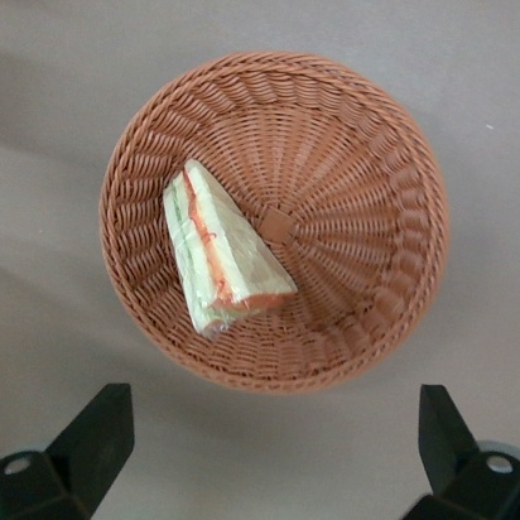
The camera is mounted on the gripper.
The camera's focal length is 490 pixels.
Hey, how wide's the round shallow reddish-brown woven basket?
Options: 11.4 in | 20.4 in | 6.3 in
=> 11.4 in
